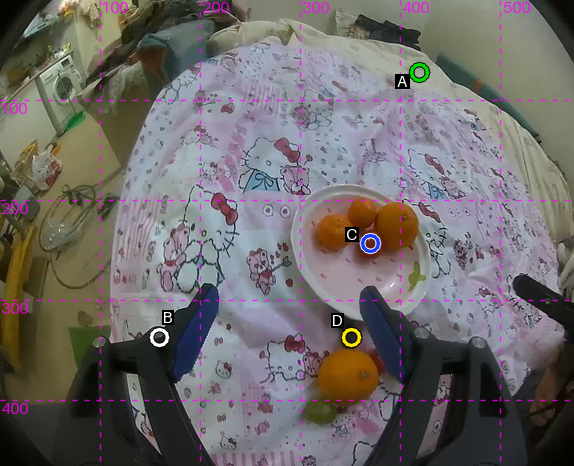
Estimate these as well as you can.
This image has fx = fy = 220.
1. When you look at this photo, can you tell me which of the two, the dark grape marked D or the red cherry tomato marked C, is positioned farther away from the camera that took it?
The more distant is the red cherry tomato.
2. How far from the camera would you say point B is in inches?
The depth is 2.6 inches.
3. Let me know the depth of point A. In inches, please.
30.6 inches, roughly.
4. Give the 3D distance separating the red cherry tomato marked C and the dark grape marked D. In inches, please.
About 4.7 inches, straight-line.
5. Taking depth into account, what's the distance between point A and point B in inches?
Approximately 52.5 inches.
